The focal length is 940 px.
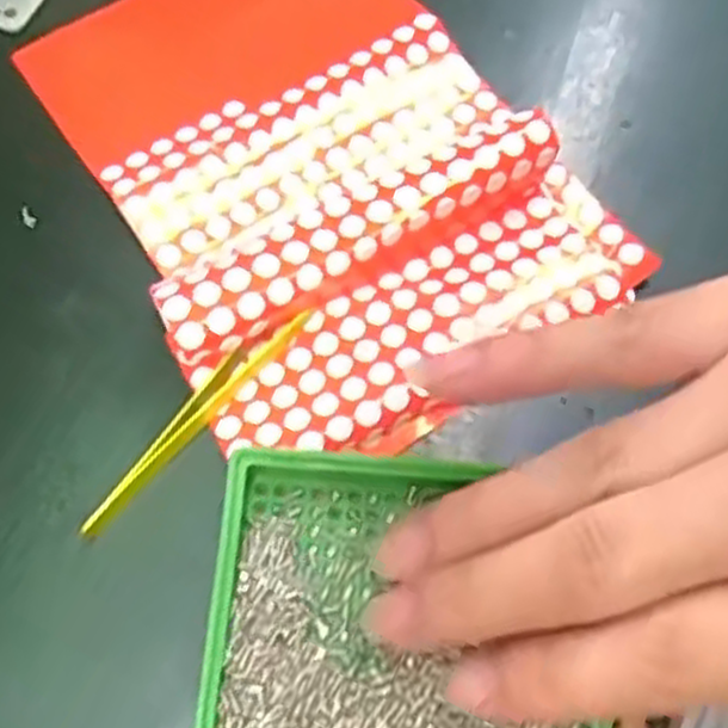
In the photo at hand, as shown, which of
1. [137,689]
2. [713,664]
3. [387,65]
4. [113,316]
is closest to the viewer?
[713,664]

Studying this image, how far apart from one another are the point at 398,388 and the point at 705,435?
12.3 cm

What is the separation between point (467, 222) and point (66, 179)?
0.141m

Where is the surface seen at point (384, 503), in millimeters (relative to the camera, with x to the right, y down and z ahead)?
(5, 34, 235)

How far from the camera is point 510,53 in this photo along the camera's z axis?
349 millimetres

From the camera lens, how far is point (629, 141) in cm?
34.0

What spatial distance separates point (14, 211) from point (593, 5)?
22.8 cm

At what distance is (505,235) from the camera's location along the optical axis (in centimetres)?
31.7

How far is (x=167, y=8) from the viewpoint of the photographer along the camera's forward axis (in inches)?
13.81

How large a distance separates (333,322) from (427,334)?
3.1cm

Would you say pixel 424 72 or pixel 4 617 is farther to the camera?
pixel 424 72

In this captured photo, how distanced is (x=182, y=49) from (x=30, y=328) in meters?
0.124

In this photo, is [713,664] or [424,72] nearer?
[713,664]

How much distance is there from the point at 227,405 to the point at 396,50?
14.7 cm

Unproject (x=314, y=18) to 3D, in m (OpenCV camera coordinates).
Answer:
(-0.019, -0.135, 0.360)

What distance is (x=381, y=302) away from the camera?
307 millimetres

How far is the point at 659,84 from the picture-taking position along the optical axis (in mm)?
349

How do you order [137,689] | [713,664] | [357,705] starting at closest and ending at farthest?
[713,664]
[357,705]
[137,689]

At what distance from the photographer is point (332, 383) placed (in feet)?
0.972

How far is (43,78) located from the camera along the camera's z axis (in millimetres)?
342

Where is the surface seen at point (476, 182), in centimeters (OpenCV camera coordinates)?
(3.6, -5.8, 29.6)

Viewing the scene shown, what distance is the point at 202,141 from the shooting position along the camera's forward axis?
1.070 ft

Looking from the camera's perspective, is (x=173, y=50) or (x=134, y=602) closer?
(x=134, y=602)
